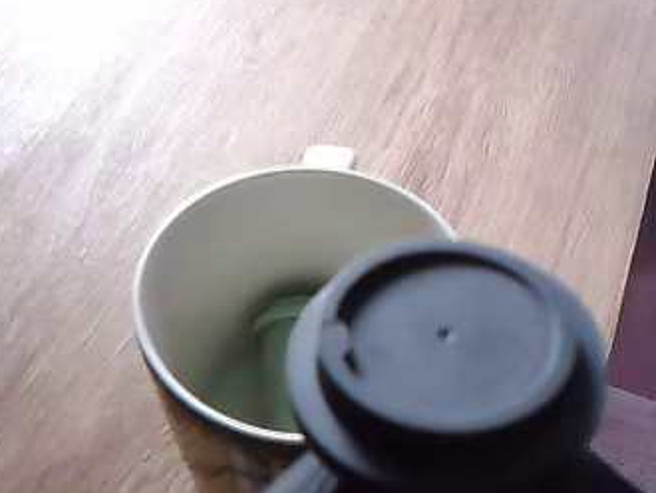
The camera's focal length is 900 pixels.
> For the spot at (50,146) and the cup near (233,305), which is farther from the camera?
The spot at (50,146)
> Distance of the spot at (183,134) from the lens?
36.4 cm
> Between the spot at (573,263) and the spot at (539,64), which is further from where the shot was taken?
The spot at (539,64)
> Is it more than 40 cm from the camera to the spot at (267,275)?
No
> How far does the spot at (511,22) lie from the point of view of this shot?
41.9 cm
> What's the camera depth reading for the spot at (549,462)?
9.0 cm
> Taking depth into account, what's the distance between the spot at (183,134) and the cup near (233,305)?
12.0 cm
